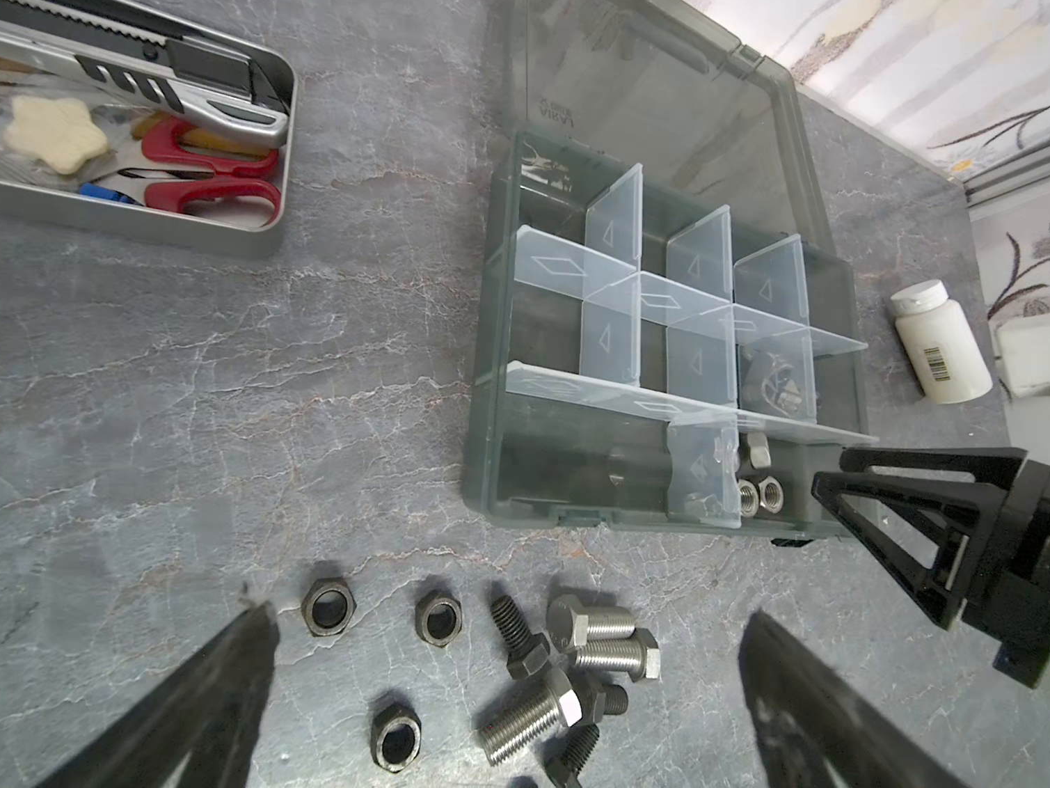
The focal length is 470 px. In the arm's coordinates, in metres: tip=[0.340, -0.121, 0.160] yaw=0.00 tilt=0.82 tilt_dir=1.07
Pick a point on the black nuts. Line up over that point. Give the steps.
Black nuts: at (330, 608)
Going straight down, the gripper lands at: (361, 544)
Offset right in the image ~ -0.013 m
Offset up in the image ~ -0.025 m
Image right, in the arm's axes = (cos(yaw), sin(yaw)) = (cos(0.00), sin(0.00)) = (1.000, 0.000)
Image up, in the arm's axes = (-sin(yaw), cos(yaw)) = (0.000, 1.000)
Move = offset right * image right + offset up * image up = -0.013 * (1.000, 0.000) + (-0.025) * (0.000, 1.000) = (-0.013, -0.025) m
Goal = tip + move = (0.340, -0.121) + (-0.013, -0.025) = (0.327, -0.146) m
Distance to move = sqrt((-0.013)**2 + (-0.025)**2) = 0.028 m
Lined up already (within 0.02 m)? 0.028 >= 0.02, so no
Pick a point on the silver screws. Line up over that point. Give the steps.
Silver screws: at (596, 629)
Going straight down, the gripper lands at: (361, 544)
Offset right in the image ~ 0.123 m
Offset up in the image ~ -0.046 m
Image right, in the arm's axes = (cos(yaw), sin(yaw)) = (cos(0.00), sin(0.00)) = (1.000, 0.000)
Image up, in the arm's axes = (-sin(yaw), cos(yaw)) = (0.000, 1.000)
Move = offset right * image right + offset up * image up = 0.123 * (1.000, 0.000) + (-0.046) * (0.000, 1.000) = (0.123, -0.046) m
Goal = tip + move = (0.340, -0.121) + (0.123, -0.046) = (0.463, -0.167) m
Distance to move = sqrt(0.123**2 + (-0.046)**2) = 0.131 m
Lined up already (within 0.02 m)? 0.131 >= 0.02, so no
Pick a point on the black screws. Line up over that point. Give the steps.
Black screws: at (518, 632)
Going straight down, the gripper lands at: (361, 544)
Offset right in the image ~ 0.076 m
Offset up in the image ~ -0.042 m
Image right, in the arm's axes = (cos(yaw), sin(yaw)) = (cos(0.00), sin(0.00)) = (1.000, 0.000)
Image up, in the arm's axes = (-sin(yaw), cos(yaw)) = (0.000, 1.000)
Move = offset right * image right + offset up * image up = 0.076 * (1.000, 0.000) + (-0.042) * (0.000, 1.000) = (0.076, -0.042) m
Goal = tip + move = (0.340, -0.121) + (0.076, -0.042) = (0.416, -0.163) m
Distance to move = sqrt(0.076**2 + (-0.042)**2) = 0.087 m
Lined up already (within 0.02 m)? 0.087 >= 0.02, so no
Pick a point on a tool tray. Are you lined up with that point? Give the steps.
Tool tray: at (227, 238)
Going straight down, the gripper lands at: (361, 544)
Offset right in the image ~ -0.069 m
Offset up in the image ~ 0.125 m
Image right, in the arm's axes = (cos(yaw), sin(yaw)) = (cos(0.00), sin(0.00)) = (1.000, 0.000)
Image up, in the arm's axes = (-sin(yaw), cos(yaw)) = (0.000, 1.000)
Move = offset right * image right + offset up * image up = -0.069 * (1.000, 0.000) + 0.125 * (0.000, 1.000) = (-0.069, 0.125) m
Goal = tip + move = (0.340, -0.121) + (-0.069, 0.125) = (0.271, 0.004) m
Distance to move = sqrt((-0.069)**2 + 0.125**2) = 0.143 m
Lined up (within 0.02 m)? 0.143 >= 0.02, so no
